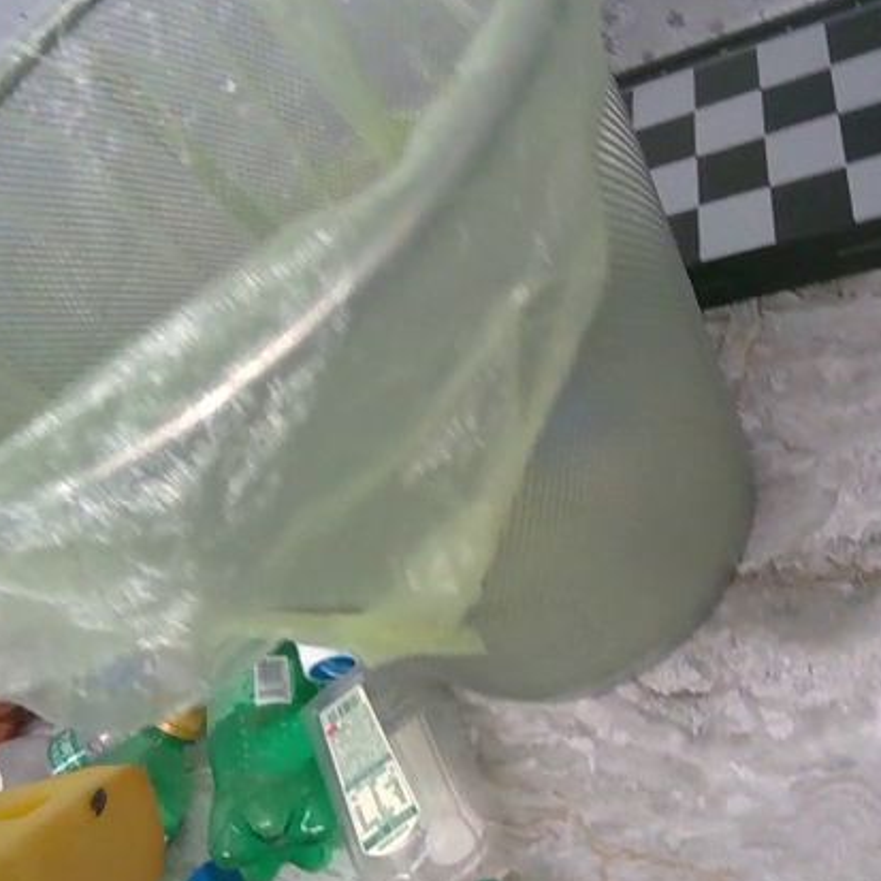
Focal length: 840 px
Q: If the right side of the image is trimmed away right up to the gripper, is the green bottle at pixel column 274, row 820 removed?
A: no
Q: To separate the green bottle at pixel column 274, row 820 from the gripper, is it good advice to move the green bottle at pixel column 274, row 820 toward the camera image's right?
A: no
